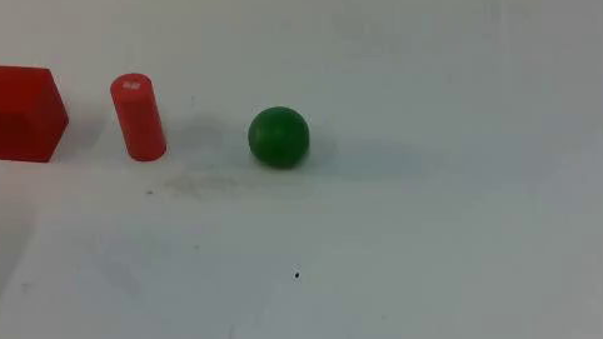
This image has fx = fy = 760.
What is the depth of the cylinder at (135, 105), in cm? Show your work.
Actual span ≈ 6.4 cm
Opposite edges: (128, 74), (149, 160)
Apparent span = √((149 - 128)² + (160 - 74)²) = 89 px
Depth = focal length × actual span / apparent span = 760 × 6.4 / 89 = 54.7 cm
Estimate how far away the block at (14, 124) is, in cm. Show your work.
Actual span ≈ 6.7 cm
Opposite edges: (12, 159), (18, 66)
Apparent span = √((18 - 12)² + (159 - 66)²) = 93 px
Depth = focal length × actual span / apparent span = 760 × 6.7 / 93 = 54.8 cm
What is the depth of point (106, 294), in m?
0.486
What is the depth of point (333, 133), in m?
0.584
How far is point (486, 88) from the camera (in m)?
0.615
